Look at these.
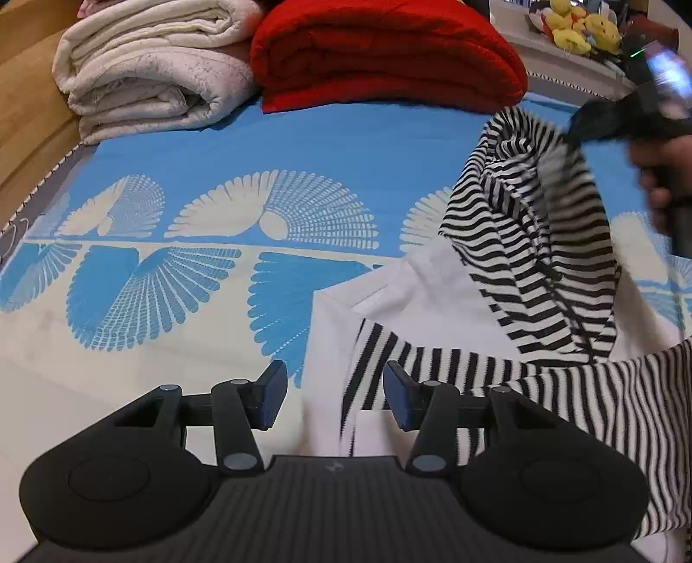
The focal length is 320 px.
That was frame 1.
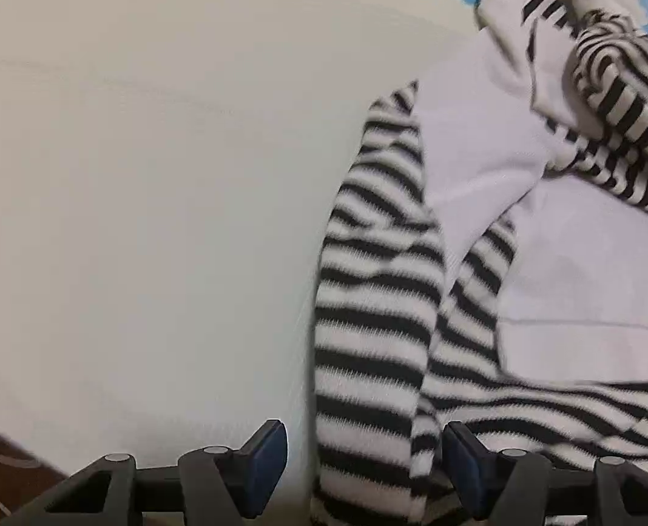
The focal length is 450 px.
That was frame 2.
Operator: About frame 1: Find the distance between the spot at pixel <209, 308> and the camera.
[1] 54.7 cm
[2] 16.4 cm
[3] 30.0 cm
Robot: [3] 30.0 cm
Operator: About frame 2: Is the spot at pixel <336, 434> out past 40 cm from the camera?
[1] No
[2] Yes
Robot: [1] No
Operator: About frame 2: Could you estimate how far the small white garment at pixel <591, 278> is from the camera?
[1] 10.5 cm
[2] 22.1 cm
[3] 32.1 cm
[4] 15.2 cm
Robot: [2] 22.1 cm
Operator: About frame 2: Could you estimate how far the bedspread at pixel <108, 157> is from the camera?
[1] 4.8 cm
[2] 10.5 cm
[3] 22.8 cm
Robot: [3] 22.8 cm
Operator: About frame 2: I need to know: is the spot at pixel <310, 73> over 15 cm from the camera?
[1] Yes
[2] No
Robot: [1] Yes
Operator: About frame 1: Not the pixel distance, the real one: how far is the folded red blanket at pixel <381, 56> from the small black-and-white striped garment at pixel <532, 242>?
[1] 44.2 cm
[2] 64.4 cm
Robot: [1] 44.2 cm
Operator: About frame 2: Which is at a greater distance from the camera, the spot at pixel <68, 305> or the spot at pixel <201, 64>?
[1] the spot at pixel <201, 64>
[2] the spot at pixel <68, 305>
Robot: [1] the spot at pixel <201, 64>
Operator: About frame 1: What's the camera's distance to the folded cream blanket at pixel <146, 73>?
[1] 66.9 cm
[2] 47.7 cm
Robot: [2] 47.7 cm
